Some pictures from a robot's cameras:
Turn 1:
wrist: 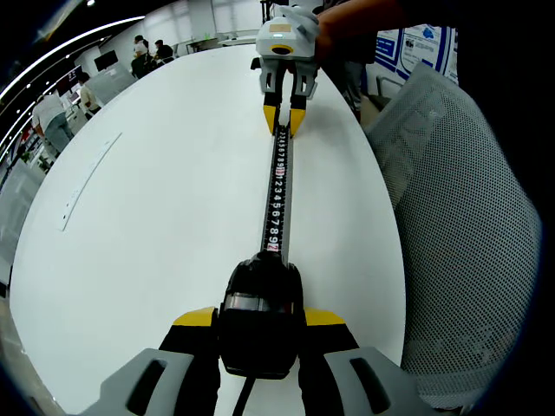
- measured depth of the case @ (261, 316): 80 mm
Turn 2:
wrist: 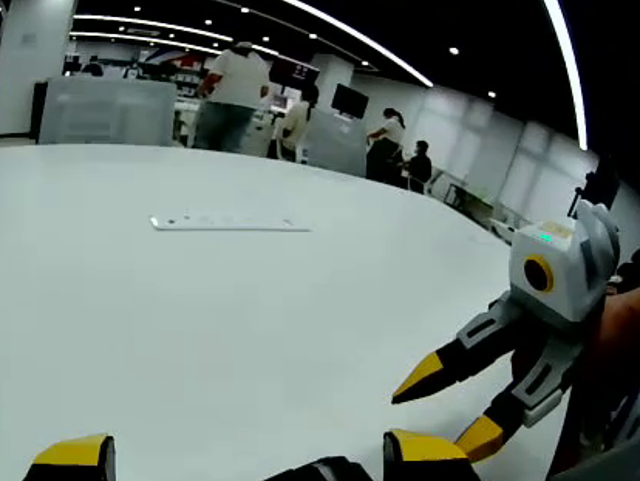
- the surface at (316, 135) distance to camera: 1719 mm
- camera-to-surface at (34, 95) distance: 2975 mm
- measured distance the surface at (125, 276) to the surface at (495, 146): 6436 mm
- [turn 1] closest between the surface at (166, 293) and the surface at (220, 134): The surface at (166, 293)
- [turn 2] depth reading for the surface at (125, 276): 312 mm
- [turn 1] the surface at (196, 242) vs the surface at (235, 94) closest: The surface at (196, 242)
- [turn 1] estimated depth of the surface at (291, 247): 186 mm
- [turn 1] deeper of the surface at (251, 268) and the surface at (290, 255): The surface at (290, 255)
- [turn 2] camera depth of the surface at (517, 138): 5031 mm
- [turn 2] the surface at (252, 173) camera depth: 881 mm
